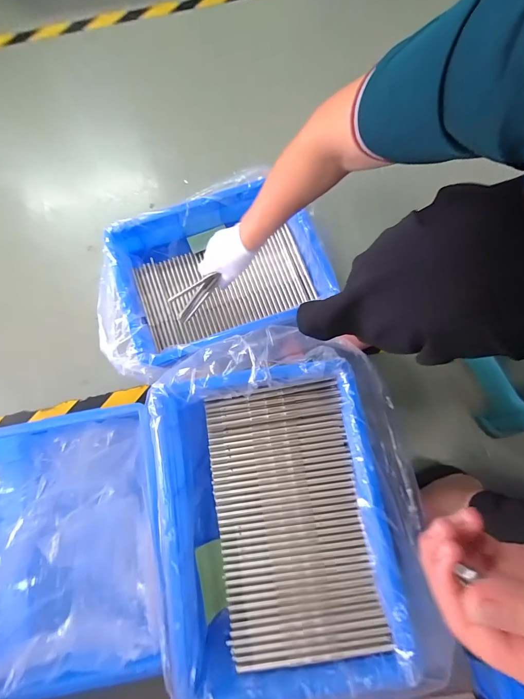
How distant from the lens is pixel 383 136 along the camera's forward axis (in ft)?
0.98

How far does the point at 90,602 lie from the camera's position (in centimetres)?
56.4

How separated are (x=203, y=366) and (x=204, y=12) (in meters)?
1.09

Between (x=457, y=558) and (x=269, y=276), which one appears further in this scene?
(x=269, y=276)

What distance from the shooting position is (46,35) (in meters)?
0.84

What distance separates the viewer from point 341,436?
545mm

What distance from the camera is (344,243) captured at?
0.59m

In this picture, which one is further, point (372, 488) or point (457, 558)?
point (372, 488)

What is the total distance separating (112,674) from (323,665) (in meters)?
0.32

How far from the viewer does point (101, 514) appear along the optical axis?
56.9 cm

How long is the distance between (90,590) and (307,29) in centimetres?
150.0

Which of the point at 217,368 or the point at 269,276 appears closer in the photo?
the point at 217,368

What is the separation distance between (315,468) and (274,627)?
0.22 m

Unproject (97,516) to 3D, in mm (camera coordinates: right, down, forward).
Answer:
(-286, 281, 567)

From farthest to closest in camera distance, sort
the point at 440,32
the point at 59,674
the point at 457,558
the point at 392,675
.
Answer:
the point at 59,674, the point at 392,675, the point at 440,32, the point at 457,558

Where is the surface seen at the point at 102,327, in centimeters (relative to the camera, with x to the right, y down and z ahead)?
(-31.6, -4.6, 61.6)

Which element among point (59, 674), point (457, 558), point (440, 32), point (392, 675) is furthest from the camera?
point (59, 674)

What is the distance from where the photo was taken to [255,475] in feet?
1.75

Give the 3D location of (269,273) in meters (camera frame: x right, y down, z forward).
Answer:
(0.010, -0.169, 0.708)

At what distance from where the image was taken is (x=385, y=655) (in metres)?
0.48

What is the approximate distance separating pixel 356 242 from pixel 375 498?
1.329 feet

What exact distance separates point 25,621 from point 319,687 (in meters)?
0.44

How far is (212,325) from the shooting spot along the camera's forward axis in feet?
2.30
